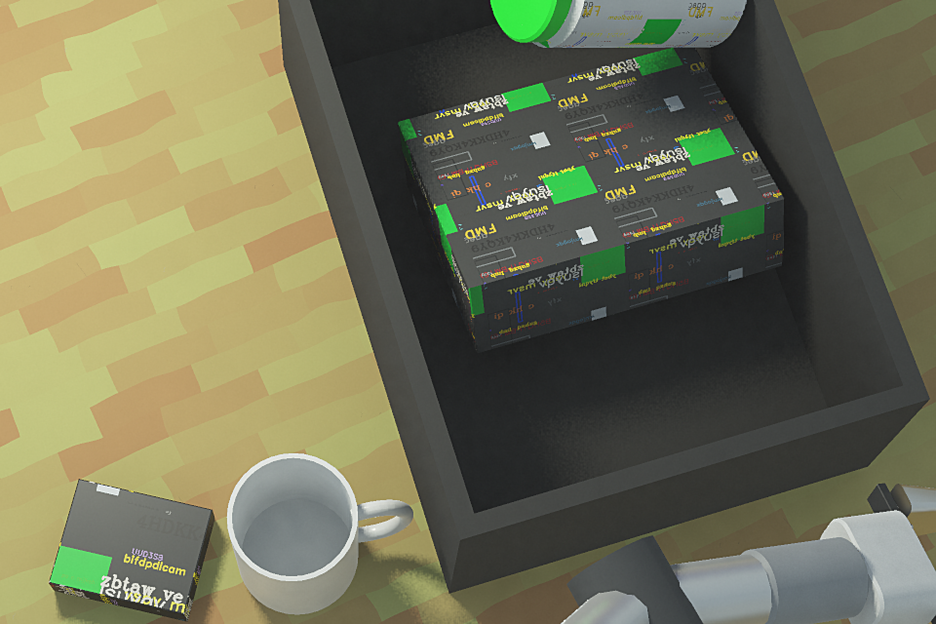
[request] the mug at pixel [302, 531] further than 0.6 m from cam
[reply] yes
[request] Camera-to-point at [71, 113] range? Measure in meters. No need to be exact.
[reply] 1.5 m
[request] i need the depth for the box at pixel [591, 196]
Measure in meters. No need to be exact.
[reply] 1.4 m
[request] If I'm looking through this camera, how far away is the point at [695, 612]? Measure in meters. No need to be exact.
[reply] 1.1 m
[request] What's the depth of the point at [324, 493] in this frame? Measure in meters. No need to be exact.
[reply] 1.4 m
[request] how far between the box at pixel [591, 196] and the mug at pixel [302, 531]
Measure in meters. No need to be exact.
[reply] 0.3 m
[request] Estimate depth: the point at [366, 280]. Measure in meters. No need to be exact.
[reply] 1.4 m
